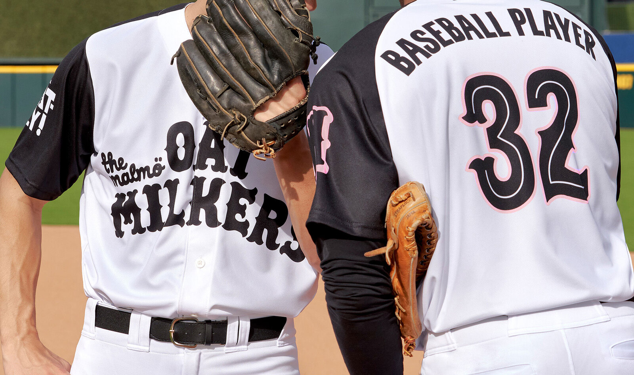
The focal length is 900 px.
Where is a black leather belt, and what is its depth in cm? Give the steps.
Pixel: (188, 327)
Edges: (94, 322), (279, 333)
Size in the image = sqrt((279 - 94)**2 + (333 - 322)**2) = 185 px
True size ~ 33.3 cm
Distance from the camera = focal length * true size / size in the image = 900 * 33.3 / 185 = 162.0 cm
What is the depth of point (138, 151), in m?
1.647
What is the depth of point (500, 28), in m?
1.454
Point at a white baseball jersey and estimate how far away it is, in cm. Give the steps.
Pixel: (161, 184)
Edges: (67, 58), (260, 314)
Size in the image = sqrt((260 - 67)**2 + (314 - 58)**2) = 321 px
True size ~ 58.6 cm
Distance from the camera = focal length * true size / size in the image = 900 * 58.6 / 321 = 164.3 cm
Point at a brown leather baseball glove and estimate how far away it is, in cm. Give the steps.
Pixel: (408, 253)
Edges: (405, 354), (409, 182)
Size in the image = sqrt((409 - 405)**2 + (354 - 182)**2) = 172 px
True size ~ 26.6 cm
Distance from the camera = focal length * true size / size in the image = 900 * 26.6 / 172 = 139.2 cm
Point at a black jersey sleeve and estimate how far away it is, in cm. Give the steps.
Pixel: (350, 141)
Edges: (350, 40), (350, 234)
Size in the image = 234 - 40 = 194 px
True size ~ 30.2 cm
Distance from the camera = focal length * true size / size in the image = 900 * 30.2 / 194 = 140.1 cm
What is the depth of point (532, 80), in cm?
144.1
